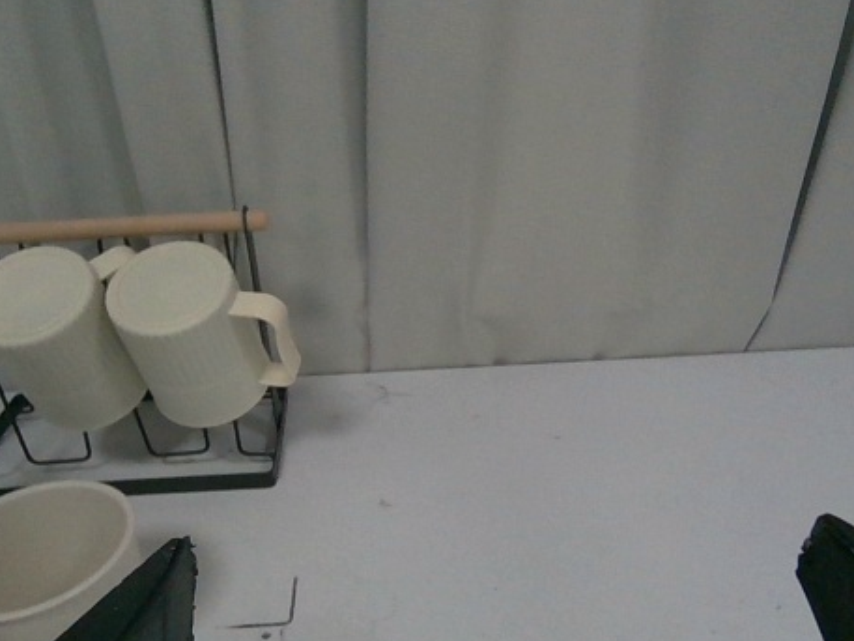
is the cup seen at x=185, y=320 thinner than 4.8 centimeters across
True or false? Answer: false
